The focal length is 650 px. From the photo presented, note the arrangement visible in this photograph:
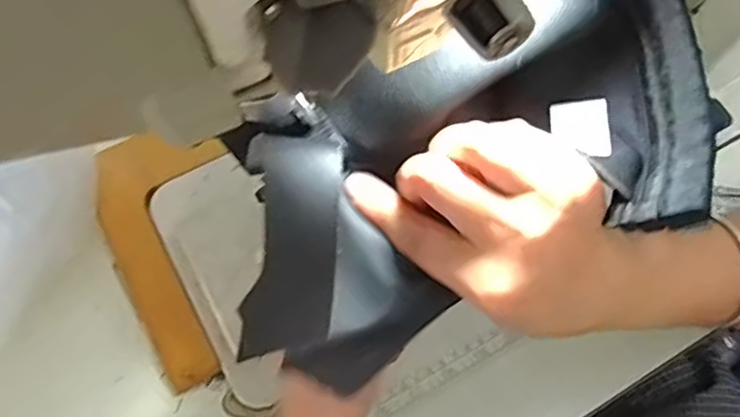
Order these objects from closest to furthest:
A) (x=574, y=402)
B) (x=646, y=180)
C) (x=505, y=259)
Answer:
(x=505, y=259) → (x=646, y=180) → (x=574, y=402)

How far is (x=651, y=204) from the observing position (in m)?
0.275

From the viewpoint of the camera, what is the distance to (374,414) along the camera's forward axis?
1.409 feet

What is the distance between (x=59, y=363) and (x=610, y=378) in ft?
1.192

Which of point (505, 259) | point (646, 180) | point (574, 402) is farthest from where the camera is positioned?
point (574, 402)

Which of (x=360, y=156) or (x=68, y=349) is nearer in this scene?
(x=360, y=156)

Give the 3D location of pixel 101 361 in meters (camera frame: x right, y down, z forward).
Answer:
(-0.180, 0.103, 0.466)

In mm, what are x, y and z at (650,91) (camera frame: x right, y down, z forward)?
(138, -57, 306)

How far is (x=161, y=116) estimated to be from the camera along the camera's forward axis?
0.594 ft

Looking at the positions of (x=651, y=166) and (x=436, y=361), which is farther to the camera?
(x=436, y=361)

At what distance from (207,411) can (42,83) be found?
0.330m

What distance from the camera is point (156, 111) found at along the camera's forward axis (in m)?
0.179

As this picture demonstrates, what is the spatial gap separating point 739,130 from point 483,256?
355 millimetres

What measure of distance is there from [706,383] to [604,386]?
20.9cm

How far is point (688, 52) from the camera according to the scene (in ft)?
0.958

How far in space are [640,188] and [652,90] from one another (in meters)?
0.053

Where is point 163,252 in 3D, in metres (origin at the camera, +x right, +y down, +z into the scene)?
(-0.143, 0.030, 0.474)

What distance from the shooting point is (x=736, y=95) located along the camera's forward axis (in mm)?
505

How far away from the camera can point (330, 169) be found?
0.272 metres

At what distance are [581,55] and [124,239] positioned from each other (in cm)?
33.3

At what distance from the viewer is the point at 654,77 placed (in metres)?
0.304

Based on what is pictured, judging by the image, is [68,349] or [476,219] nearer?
[476,219]

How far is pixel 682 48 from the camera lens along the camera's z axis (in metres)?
0.293
